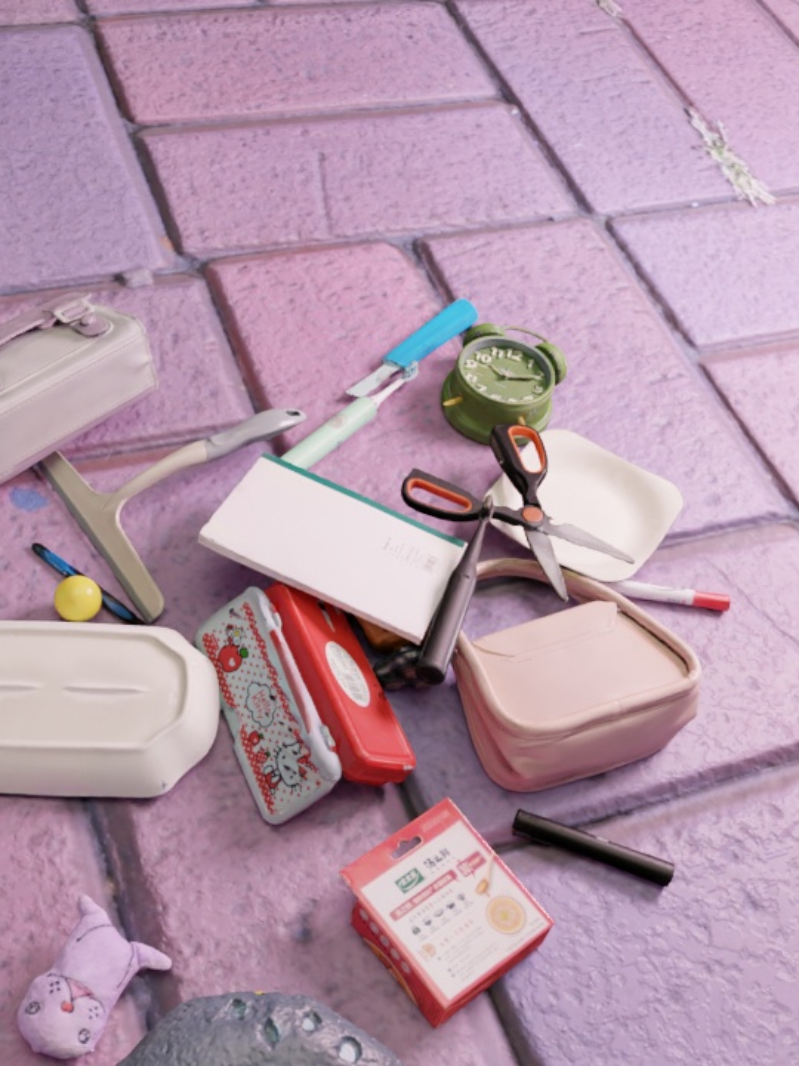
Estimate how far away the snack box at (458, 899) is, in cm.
102.7
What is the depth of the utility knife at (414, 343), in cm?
143.9
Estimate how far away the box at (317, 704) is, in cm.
113.4
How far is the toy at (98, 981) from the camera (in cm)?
95.9
